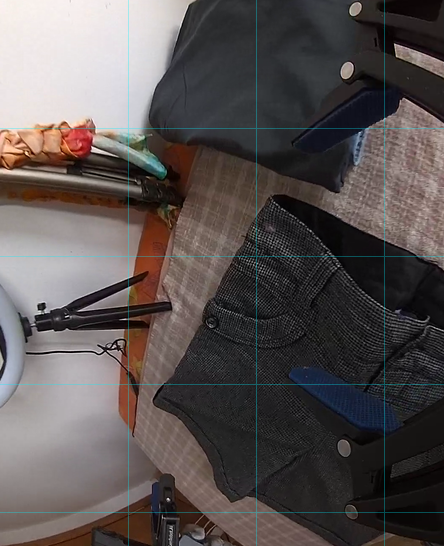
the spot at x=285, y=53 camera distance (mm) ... 197
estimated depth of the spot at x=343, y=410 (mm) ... 69
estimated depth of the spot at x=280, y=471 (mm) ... 291
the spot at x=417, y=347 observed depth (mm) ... 178
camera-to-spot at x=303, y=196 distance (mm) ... 283
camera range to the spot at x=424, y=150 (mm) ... 180
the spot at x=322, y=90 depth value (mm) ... 188
